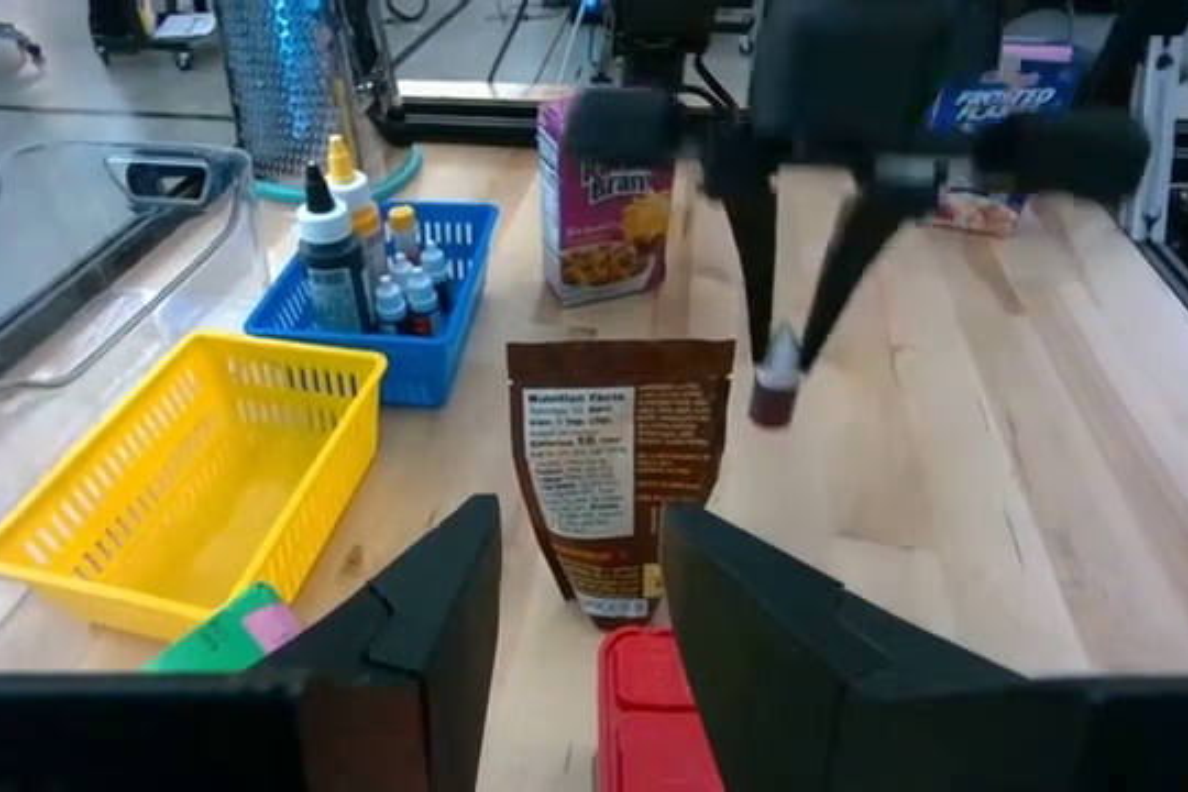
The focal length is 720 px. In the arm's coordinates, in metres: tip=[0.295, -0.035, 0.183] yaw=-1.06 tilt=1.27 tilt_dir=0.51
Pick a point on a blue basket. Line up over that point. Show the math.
Blue basket: pixel (454, 223)
Going straight down, the gripper lands: below the picture
Error right in the picture: about -0.052 m
Error up in the picture: about 0.368 m
Picture right, in the arm's axes = (cos(yaw), sin(yaw)) = (cos(-1.06), sin(-1.06)) = (0.489, -0.872)
Picture up, in the arm's axes = (-sin(yaw), cos(yaw)) = (0.872, 0.489)
Move = error right * picture right + error up * picture up = -0.052 * (0.489, -0.872) + 0.368 * (0.872, 0.489) = (0.295, 0.225) m
Goal = tip + move = (0.295, -0.035) + (0.295, 0.225) = (0.590, 0.190) m
Distance to move = sqrt(0.295^2 + 0.225^2) = 0.371 m
Lined up to begin with (within 0.02 m)? 0.371 >= 0.02, so no
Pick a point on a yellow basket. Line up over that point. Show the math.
Yellow basket: pixel (185, 509)
Going straight down, the gripper lands: below the picture
Error right in the picture: about -0.171 m
Error up in the picture: about 0.171 m
Picture right, in the arm's axes = (cos(yaw), sin(yaw)) = (cos(-1.06), sin(-1.06)) = (0.489, -0.872)
Picture up, in the arm's axes = (-sin(yaw), cos(yaw)) = (0.872, 0.489)
Move = error right * picture right + error up * picture up = -0.171 * (0.489, -0.872) + 0.171 * (0.872, 0.489) = (0.065, 0.233) m
Goal = tip + move = (0.295, -0.035) + (0.065, 0.233) = (0.360, 0.198) m
Distance to move = sqrt(0.065^2 + 0.233^2) = 0.242 m
Lined up to begin with (within 0.02 m)? 0.242 >= 0.02, so no
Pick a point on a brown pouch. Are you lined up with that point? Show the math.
Brown pouch: pixel (614, 399)
Going straight down, the gripper lands: below the picture
Error right in the picture: about 0.025 m
Error up in the picture: about 0.129 m
Picture right, in the arm's axes = (cos(yaw), sin(yaw)) = (cos(-1.06), sin(-1.06)) = (0.489, -0.872)
Picture up, in the arm's axes = (-sin(yaw), cos(yaw)) = (0.872, 0.489)
Move = error right * picture right + error up * picture up = 0.025 * (0.489, -0.872) + 0.129 * (0.872, 0.489) = (0.125, 0.041) m
Goal = tip + move = (0.295, -0.035) + (0.125, 0.041) = (0.420, 0.006) m
Distance to move = sqrt(0.125^2 + 0.041^2) = 0.132 m
Lined up (within 0.02 m)? 0.132 >= 0.02, so no
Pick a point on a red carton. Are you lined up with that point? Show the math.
Red carton: pixel (606, 205)
Going straight down, the gripper lands: below the picture
Error right in the picture: about 0.043 m
Error up in the picture: about 0.339 m
Picture right, in the arm's axes = (cos(yaw), sin(yaw)) = (cos(-1.06), sin(-1.06)) = (0.489, -0.872)
Picture up, in the arm's axes = (-sin(yaw), cos(yaw)) = (0.872, 0.489)
Move = error right * picture right + error up * picture up = 0.043 * (0.489, -0.872) + 0.339 * (0.872, 0.489) = (0.317, 0.128) m
Goal = tip + move = (0.295, -0.035) + (0.317, 0.128) = (0.612, 0.093) m
Distance to move = sqrt(0.317^2 + 0.128^2) = 0.342 m
Lined up (within 0.02 m)? 0.342 >= 0.02, so no
